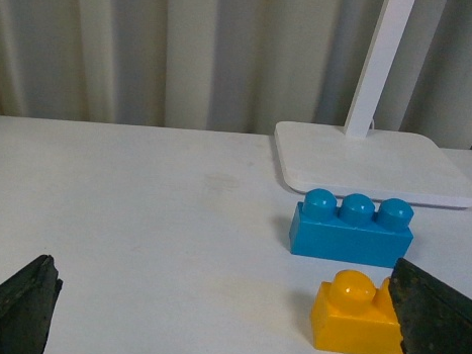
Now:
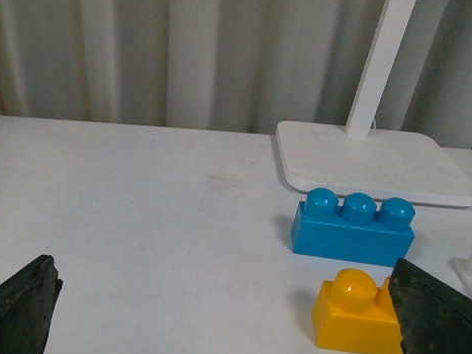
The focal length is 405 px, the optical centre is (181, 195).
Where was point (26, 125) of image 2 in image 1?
[24, 126]
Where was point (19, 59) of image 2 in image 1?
[17, 59]
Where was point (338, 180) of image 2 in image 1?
[336, 181]
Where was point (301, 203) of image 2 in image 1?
[300, 204]
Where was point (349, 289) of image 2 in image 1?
[347, 291]
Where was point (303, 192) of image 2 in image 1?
[302, 193]
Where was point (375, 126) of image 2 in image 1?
[373, 127]
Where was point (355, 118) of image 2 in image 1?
[353, 119]
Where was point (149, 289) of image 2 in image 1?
[146, 290]
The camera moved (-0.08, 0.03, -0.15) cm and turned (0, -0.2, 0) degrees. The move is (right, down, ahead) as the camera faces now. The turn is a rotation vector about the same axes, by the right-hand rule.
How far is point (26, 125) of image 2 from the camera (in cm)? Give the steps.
Match in image 1: (24, 126)
Lens distortion: small
With the camera's turn undone = (24, 126) rotated by (0, 0.2, 0) degrees = (26, 126)
Shift in y = 126 - 125 = 1 px, too small to triangulate
Depth ≈ 57.2 cm
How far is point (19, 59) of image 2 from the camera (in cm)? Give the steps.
Match in image 1: (17, 59)
Lens distortion: small
With the camera's turn undone = (17, 59) rotated by (0, 0.2, 0) degrees = (19, 59)
Shift in x = 19 - 19 = 0 px, too small to triangulate
Depth ≈ 58.8 cm
